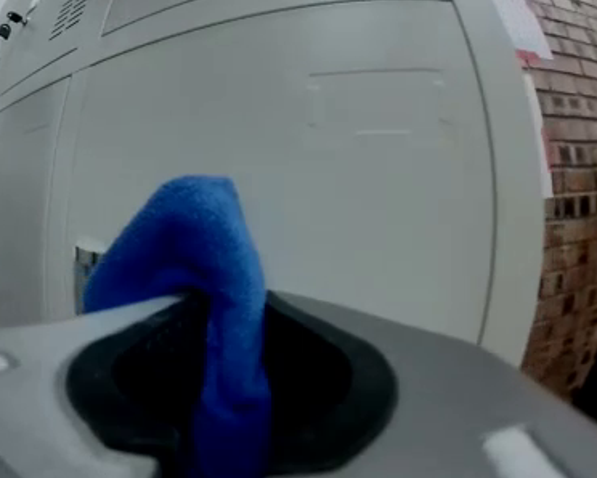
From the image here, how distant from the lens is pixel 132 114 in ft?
0.38

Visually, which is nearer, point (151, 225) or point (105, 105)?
point (151, 225)

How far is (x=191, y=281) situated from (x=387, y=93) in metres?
0.12

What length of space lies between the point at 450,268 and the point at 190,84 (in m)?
0.17

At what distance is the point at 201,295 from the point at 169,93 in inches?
4.61

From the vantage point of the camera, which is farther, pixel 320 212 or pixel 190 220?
pixel 320 212

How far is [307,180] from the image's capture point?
0.365ft

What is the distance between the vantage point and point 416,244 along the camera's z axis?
110 mm

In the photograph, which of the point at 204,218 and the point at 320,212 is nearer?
the point at 204,218

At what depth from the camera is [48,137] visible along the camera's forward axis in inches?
5.01

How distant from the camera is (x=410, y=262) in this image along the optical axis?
112mm

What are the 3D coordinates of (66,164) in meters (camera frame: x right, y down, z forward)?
(-0.178, -0.048, 0.127)

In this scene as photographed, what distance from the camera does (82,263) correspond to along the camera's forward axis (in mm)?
133

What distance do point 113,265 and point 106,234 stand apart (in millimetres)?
57

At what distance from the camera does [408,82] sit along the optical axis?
10.0 centimetres

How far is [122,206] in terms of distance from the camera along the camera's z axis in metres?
0.12

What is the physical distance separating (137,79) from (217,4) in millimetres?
77

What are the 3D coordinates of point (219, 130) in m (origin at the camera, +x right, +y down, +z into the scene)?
(-0.040, -0.056, 0.112)

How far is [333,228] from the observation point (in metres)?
0.11

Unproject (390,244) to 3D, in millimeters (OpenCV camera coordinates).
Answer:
(41, 3, 111)

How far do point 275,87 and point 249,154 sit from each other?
0.125 feet
